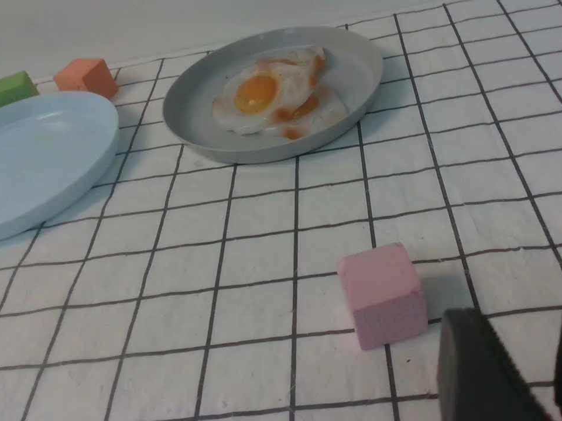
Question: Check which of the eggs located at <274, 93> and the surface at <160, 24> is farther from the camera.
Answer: The surface at <160, 24>

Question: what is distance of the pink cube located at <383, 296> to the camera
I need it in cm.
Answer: 24.6 cm

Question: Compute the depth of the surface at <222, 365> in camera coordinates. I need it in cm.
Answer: 28.2 cm

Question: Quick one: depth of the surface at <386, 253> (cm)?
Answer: 26.4 cm

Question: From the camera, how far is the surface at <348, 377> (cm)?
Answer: 25.9 cm

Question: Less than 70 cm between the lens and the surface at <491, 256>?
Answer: Yes

